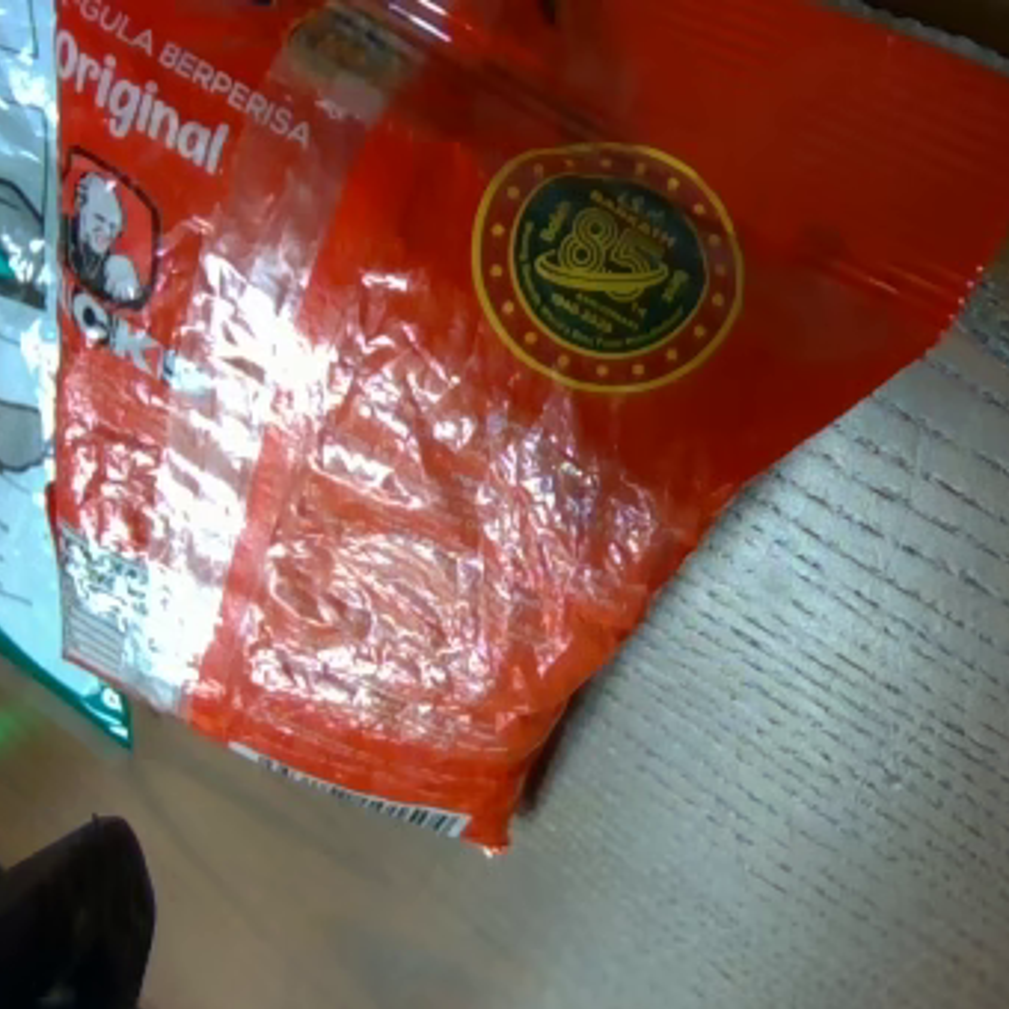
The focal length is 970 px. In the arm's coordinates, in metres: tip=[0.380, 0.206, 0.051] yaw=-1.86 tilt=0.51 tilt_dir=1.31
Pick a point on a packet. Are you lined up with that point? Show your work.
Packet: pixel (514, 250)
Spot straight below the gripper: (800, 606)
Gap right in the image ~ -0.024 m
Gap up in the image ~ 0.054 m
Image right, in the arm's axes = (cos(yaw), sin(yaw)) = (cos(-1.86), sin(-1.86)) = (-0.285, -0.958)
Image up, in the arm's axes = (-sin(yaw), cos(yaw)) = (0.958, -0.285)
Move = gap right * image right + gap up * image up = -0.024 * (-0.285, -0.958) + 0.054 * (0.958, -0.285) = (0.059, 0.008) m
Target = tip + move = (0.380, 0.206) + (0.059, 0.008) = (0.439, 0.214) m
Length of the move = sqrt(0.059**2 + 0.008**2) = 0.060 m
Lined up (within 0.02 m)? 0.060 >= 0.02, so no
